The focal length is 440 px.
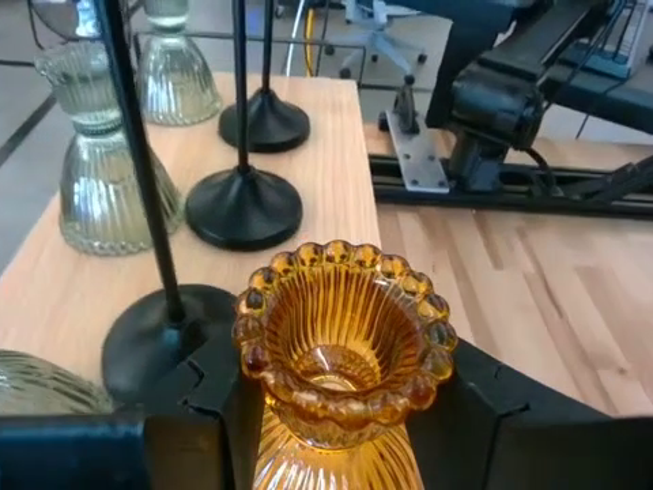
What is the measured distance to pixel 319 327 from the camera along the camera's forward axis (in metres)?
0.10

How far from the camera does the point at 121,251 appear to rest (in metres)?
0.23

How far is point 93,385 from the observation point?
0.542 feet

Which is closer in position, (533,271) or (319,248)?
(319,248)

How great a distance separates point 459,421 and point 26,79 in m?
2.99

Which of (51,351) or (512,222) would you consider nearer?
(51,351)

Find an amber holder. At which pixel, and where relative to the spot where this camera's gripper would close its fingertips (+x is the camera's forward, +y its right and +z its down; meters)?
(343, 340), offset (-0.010, 0.003, 0.002)

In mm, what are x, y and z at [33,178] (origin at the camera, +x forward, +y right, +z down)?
(1743, -1232, -278)

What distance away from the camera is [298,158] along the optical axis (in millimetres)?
309

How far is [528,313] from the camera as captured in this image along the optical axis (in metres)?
0.43

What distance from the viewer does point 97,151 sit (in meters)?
0.21

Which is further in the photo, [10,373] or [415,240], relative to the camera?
[415,240]

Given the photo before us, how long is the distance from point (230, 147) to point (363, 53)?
8.750 ft

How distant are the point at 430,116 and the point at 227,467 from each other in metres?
0.51

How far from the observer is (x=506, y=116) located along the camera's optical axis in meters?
0.44

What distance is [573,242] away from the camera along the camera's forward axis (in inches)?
20.00

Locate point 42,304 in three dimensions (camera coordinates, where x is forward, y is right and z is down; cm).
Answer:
(19.9, -13.6, 2.8)

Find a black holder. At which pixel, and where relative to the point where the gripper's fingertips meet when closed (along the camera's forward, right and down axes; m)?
(157, 334), offset (0.060, -0.068, 0.015)

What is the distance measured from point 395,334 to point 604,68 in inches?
30.27
